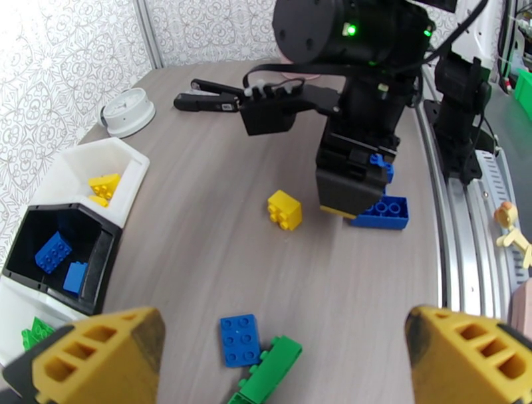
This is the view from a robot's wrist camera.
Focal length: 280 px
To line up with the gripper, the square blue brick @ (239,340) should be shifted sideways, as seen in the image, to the right.
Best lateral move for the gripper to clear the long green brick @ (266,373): right.
